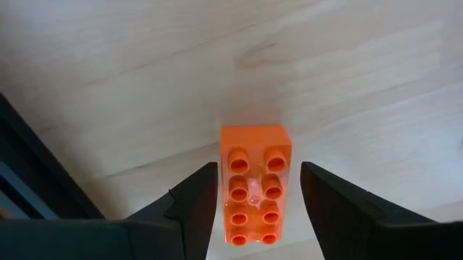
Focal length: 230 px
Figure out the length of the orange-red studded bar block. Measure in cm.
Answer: 5.5 centimetres
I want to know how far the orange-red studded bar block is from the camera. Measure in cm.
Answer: 9.4 centimetres
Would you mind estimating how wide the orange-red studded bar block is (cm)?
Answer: 2.8 centimetres
